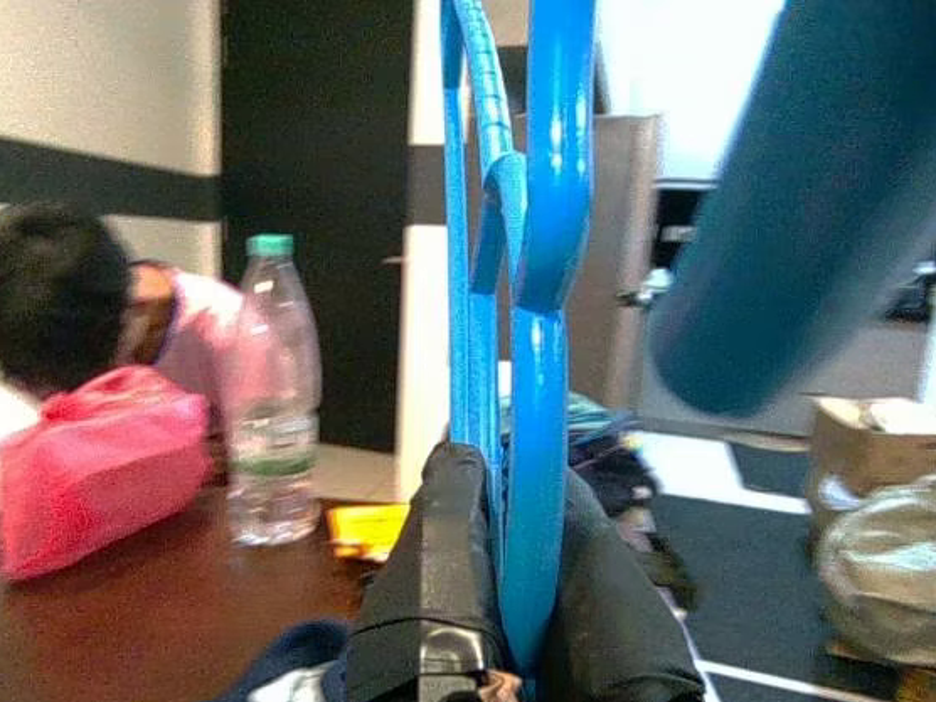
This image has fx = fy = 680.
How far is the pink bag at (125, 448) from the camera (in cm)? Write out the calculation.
Real size ≈ 19.3 cm
Opposite edges: (3, 509), (207, 409)
Apparent size = √((207 - 3)² + (509 - 409)²) = 227 px
Distance from the camera = focal length × real size / apparent size = 680 × 19.3 / 227 = 57.8 cm
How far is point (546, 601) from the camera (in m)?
0.069
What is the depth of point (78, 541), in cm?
54.9
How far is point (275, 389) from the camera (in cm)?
59.6
